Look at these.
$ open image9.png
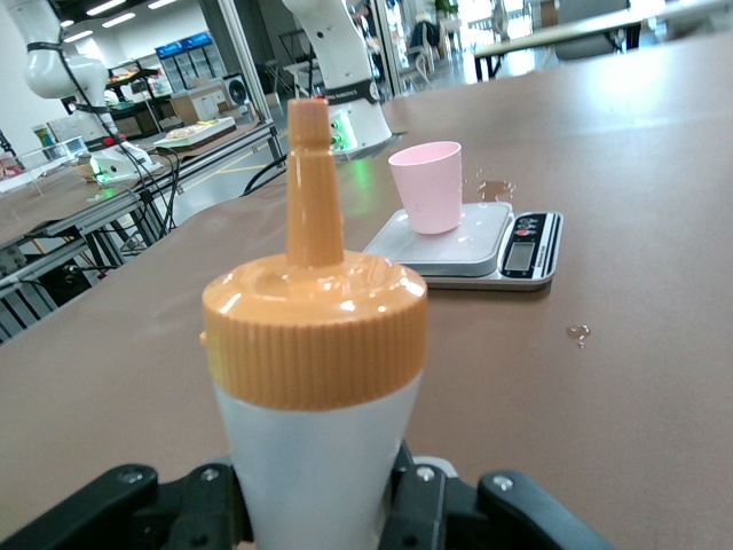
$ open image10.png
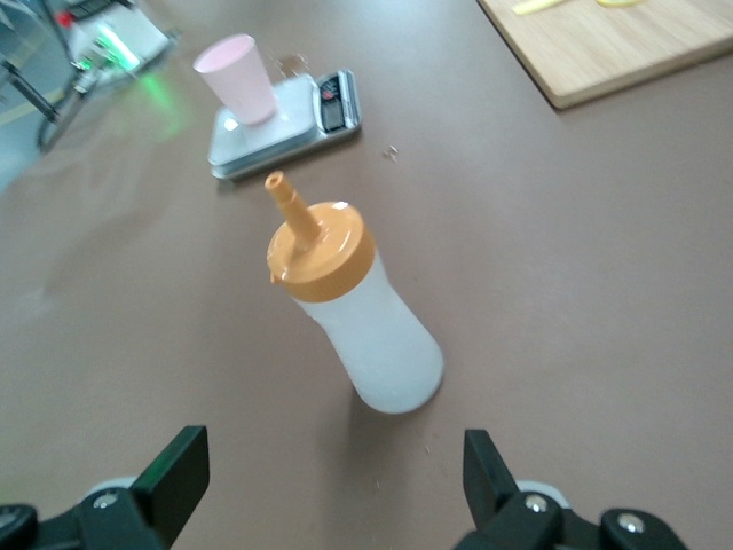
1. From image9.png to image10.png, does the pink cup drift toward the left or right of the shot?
Left.
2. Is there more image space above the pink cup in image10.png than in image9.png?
No.
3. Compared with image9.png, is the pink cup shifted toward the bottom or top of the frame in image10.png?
Top.
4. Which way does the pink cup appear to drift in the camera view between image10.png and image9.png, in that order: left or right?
Right.
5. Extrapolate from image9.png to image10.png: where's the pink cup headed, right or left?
Left.
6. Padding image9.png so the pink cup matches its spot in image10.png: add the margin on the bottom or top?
Bottom.
